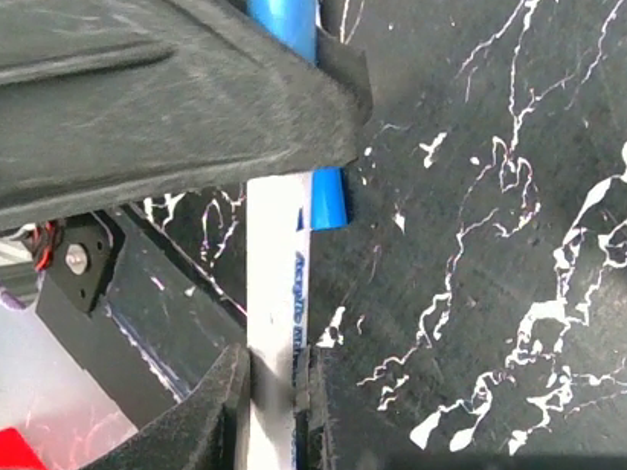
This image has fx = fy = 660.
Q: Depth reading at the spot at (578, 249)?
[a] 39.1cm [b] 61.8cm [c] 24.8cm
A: c
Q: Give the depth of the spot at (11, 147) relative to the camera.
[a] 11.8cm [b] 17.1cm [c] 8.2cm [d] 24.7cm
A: a
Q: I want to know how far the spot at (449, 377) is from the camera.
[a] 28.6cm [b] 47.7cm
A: a
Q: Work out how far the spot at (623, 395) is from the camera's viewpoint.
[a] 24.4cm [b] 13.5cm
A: a
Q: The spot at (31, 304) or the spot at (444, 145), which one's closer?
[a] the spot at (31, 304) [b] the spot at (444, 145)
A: b
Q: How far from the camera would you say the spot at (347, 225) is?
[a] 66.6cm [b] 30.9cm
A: b
